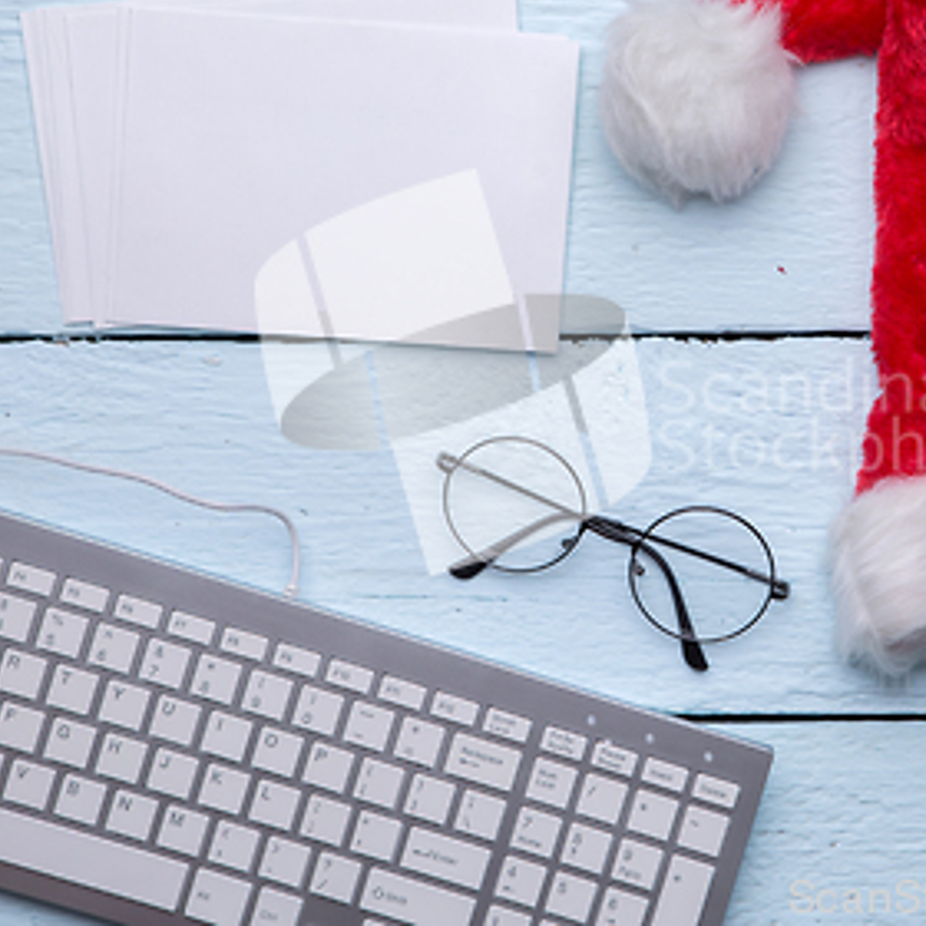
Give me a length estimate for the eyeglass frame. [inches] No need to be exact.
about 5 inches

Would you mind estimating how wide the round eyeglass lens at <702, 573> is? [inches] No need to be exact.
about 2 inches

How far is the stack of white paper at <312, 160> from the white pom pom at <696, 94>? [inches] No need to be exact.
about 6 inches

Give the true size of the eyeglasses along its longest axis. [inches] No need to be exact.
about 5 inches

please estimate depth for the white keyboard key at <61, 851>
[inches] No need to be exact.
about 18 inches

